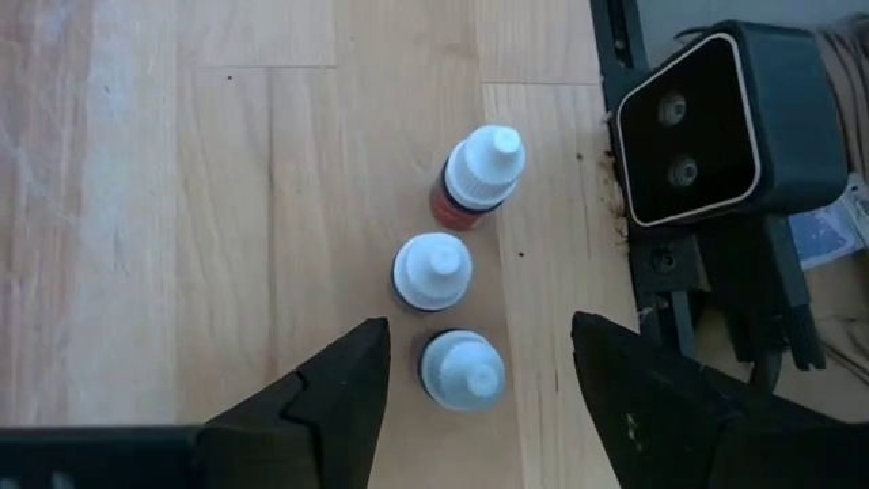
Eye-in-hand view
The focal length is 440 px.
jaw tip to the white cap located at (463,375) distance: 2.6 cm
